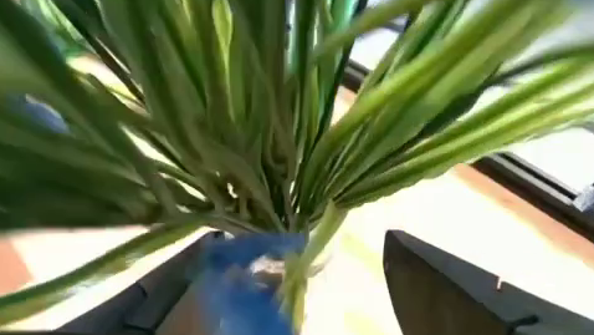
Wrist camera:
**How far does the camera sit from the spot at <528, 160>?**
36cm

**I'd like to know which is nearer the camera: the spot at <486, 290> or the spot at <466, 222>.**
the spot at <486, 290>

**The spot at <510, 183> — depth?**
35cm

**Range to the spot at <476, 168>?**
36cm

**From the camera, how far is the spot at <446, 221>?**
33cm

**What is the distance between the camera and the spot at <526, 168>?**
35cm

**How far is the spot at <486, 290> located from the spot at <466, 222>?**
28cm

